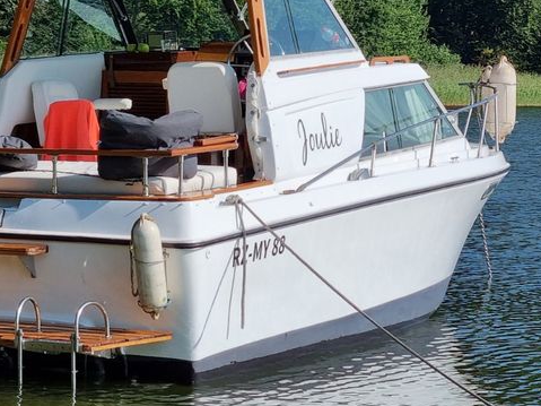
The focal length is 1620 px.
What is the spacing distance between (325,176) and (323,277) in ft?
2.41

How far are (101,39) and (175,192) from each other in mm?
2861

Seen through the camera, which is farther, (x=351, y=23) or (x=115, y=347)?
(x=351, y=23)

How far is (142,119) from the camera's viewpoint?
9.65 metres

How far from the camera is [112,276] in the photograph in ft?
31.6

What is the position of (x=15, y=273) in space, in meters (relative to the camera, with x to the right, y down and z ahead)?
(-1.55, 0.43, 9.82)

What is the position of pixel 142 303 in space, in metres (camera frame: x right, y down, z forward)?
(-0.74, 0.58, 9.42)

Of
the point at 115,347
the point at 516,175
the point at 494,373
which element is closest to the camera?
the point at 115,347

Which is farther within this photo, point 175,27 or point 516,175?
point 516,175

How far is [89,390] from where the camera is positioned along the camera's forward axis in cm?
1021

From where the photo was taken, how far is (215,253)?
31.7 feet

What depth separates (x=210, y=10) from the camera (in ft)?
39.1

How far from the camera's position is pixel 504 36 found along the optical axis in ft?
218

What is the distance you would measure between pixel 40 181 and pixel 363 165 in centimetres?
261

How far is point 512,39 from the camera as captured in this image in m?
66.1

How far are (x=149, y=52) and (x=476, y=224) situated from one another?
6.95m

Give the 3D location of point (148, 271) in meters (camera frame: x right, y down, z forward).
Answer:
(-0.70, 0.40, 9.32)

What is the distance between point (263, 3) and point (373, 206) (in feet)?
5.18

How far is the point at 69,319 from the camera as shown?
9823 mm

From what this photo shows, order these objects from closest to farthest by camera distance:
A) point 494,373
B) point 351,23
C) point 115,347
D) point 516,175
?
point 115,347 < point 494,373 < point 516,175 < point 351,23

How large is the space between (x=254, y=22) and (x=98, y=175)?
6.02 ft

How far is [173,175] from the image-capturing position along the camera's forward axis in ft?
32.0

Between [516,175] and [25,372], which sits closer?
[25,372]
